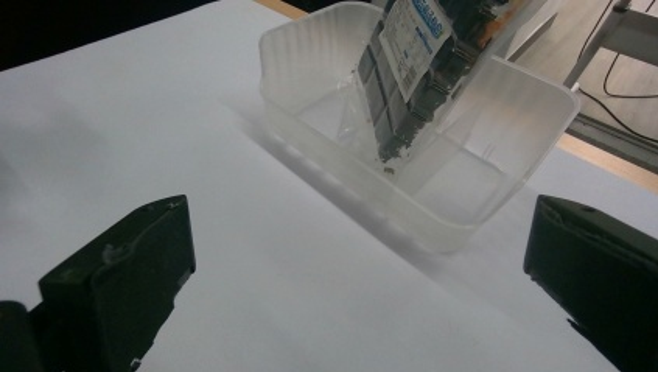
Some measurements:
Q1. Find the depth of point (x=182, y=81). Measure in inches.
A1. 15 inches

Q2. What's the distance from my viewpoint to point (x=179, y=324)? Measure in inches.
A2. 9 inches

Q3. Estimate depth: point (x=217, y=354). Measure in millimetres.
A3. 214 millimetres

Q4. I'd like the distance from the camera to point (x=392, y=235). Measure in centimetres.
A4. 27 centimetres

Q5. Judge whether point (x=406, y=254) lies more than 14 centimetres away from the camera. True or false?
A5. true

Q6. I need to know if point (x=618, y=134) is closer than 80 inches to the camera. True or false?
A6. true

